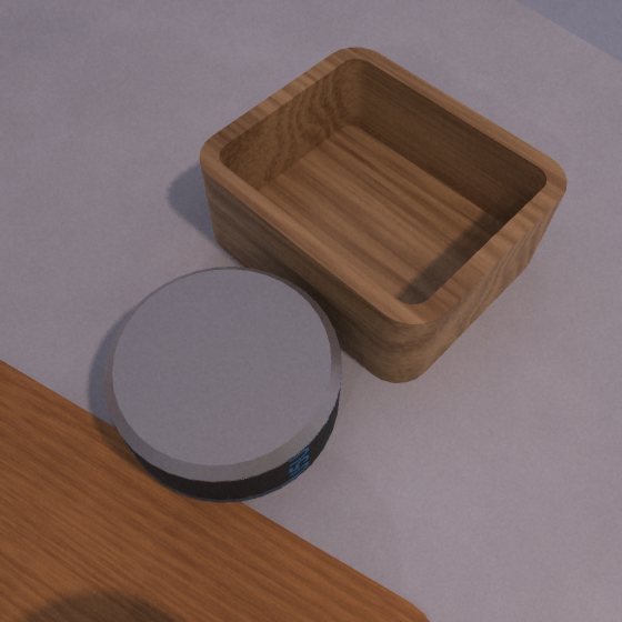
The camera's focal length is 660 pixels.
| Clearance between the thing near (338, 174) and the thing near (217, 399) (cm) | 0.5 |
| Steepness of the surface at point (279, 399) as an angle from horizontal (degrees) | 0 |
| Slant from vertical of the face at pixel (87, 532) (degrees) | 90 |
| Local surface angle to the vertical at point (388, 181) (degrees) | 90 |
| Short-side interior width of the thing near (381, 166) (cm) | 8.8 |
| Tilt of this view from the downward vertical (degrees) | 31 |
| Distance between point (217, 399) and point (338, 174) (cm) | 13.9 |
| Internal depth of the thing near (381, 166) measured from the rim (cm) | 4.1 |
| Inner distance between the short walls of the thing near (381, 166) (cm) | 10.6 |
